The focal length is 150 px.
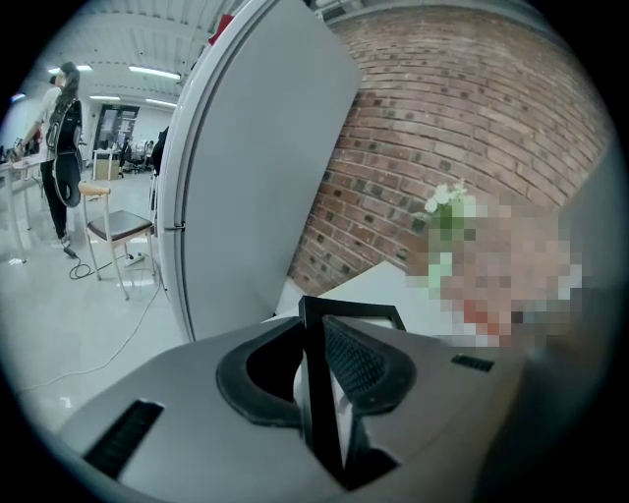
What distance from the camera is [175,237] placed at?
1.015ft

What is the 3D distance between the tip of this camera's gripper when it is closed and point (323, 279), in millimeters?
616

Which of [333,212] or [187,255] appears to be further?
[333,212]

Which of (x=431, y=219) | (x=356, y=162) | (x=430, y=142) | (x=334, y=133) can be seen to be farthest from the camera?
(x=356, y=162)

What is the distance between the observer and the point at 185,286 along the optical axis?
0.388 metres

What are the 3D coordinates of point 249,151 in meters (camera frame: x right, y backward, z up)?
(-0.175, -0.349, 0.265)

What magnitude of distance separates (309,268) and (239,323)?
475mm

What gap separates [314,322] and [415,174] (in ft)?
1.897

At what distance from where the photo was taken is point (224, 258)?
462 mm

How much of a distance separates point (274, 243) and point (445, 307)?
0.638 meters

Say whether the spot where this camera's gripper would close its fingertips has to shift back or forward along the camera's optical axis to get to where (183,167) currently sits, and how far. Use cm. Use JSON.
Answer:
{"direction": "forward", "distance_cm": 14.3}

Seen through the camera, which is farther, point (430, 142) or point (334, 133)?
point (334, 133)

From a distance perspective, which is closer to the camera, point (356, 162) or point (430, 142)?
point (430, 142)

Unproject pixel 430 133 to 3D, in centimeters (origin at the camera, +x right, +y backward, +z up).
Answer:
(42.6, -36.7, 41.4)

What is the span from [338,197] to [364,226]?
176mm

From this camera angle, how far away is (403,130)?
1.404ft

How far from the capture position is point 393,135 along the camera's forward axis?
45.5cm

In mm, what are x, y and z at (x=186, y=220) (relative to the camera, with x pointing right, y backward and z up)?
(-333, -318, 72)

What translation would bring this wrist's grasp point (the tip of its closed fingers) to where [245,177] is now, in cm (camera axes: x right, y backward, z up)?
(-20.2, -27.2, 25.6)

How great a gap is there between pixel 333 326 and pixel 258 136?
0.471 meters

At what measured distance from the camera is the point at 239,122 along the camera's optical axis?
0.286 m

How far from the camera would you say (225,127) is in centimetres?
27.1

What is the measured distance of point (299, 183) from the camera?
0.533 meters

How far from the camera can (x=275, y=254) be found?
0.639m

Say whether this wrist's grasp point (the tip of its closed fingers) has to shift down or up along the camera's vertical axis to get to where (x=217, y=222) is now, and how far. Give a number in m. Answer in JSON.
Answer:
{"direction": "up", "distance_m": 0.127}

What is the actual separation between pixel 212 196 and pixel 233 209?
0.241ft

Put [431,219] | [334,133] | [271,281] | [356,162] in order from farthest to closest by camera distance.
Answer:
[271,281], [356,162], [334,133], [431,219]
